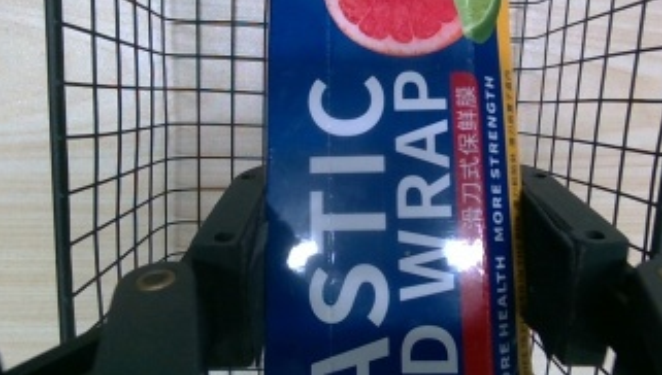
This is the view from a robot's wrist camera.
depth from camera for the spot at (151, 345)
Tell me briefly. 2.1 inches, roughly.
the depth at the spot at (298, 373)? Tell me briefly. It's roughly 3.0 inches from the lens.
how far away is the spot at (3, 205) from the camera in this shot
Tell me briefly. It's about 7.0 inches away.
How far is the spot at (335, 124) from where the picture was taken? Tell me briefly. 3.0 inches.
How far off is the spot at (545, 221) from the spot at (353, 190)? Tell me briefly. Best guess: 1.3 inches.
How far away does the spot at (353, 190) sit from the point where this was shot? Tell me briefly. The camera is 3.0 inches from the spot at (353, 190).
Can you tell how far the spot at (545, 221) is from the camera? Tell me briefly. 2.9 inches.
